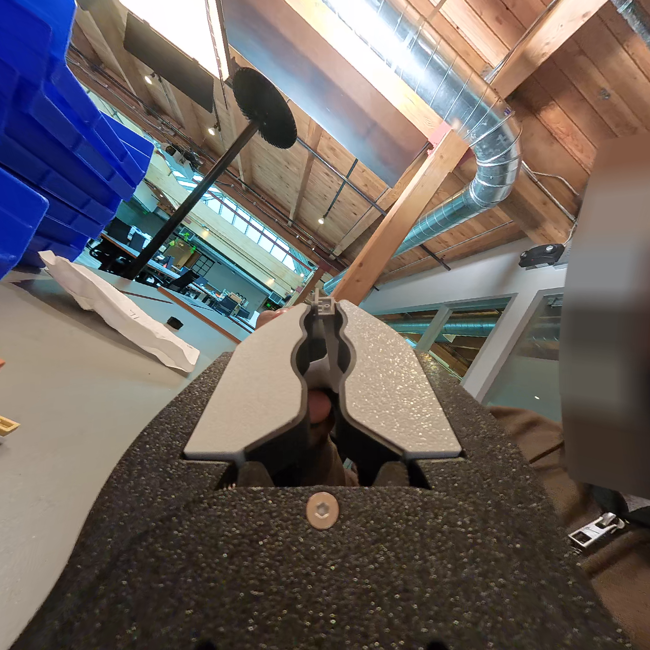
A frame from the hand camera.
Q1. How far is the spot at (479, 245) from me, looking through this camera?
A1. Approximately 337.2 centimeters.

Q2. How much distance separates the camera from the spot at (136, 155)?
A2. It's roughly 43.8 centimeters from the lens.

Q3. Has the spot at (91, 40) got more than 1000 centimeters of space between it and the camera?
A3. No

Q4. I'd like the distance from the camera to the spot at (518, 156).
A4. The spot at (518, 156) sits about 170.6 centimeters away.

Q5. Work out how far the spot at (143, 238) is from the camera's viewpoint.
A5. Roughly 451.7 centimeters from the viewpoint.

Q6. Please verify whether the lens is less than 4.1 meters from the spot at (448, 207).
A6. Yes

